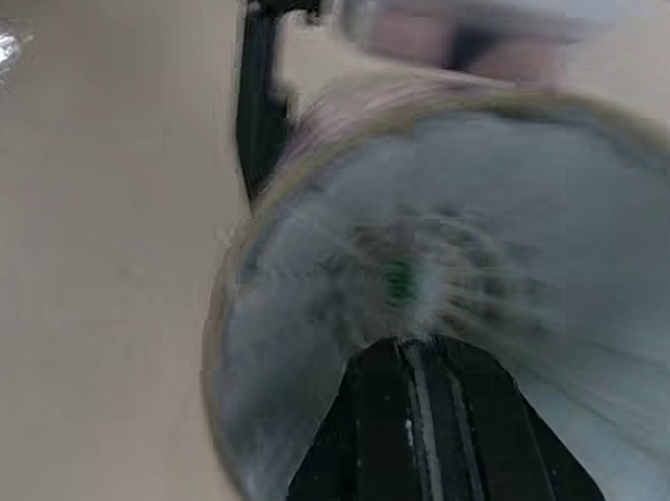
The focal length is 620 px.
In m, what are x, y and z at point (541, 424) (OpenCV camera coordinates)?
(0.024, 0.020, 0.069)

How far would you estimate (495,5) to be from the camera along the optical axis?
84mm

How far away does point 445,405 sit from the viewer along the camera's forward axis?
0.233 ft

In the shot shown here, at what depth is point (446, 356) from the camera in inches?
3.18

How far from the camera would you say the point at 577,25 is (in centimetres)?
8.6

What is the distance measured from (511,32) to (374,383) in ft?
0.174

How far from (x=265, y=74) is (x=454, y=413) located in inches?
5.03

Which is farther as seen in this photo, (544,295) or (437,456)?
(544,295)

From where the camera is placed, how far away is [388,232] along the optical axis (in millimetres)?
108

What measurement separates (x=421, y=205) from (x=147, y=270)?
4.90 inches

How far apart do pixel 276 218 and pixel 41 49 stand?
0.581 feet

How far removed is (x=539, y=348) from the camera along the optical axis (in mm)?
108

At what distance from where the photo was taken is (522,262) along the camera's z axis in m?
0.109

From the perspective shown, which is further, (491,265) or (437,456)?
(491,265)

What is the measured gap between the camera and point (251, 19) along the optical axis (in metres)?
0.166

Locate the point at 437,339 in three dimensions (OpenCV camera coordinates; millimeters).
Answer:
(15, 13, 89)
